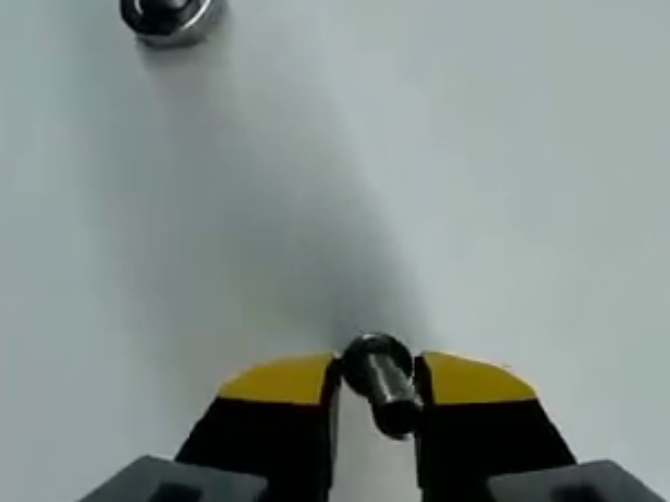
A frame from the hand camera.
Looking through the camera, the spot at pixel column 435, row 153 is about 144 mm away.
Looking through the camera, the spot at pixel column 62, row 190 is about 144 mm away.
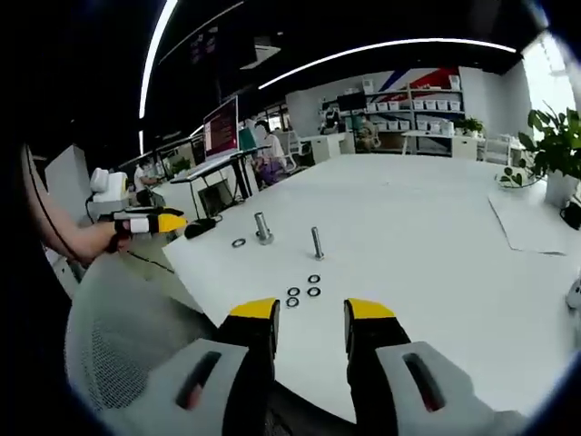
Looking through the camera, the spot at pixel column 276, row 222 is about 491 mm away.
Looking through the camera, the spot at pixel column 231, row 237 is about 467 mm away.
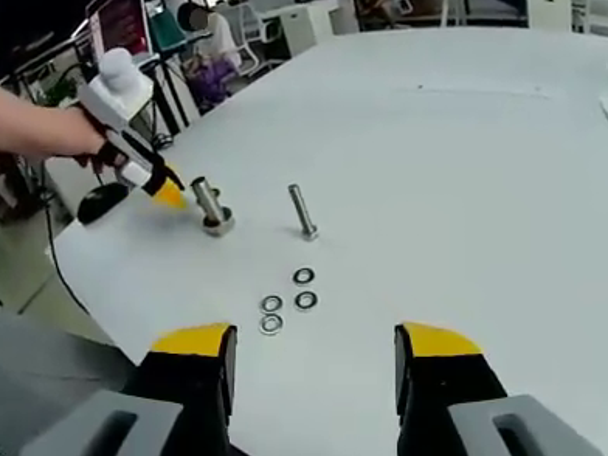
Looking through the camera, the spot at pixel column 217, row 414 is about 73 mm away.
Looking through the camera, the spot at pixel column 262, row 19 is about 3298 mm away.
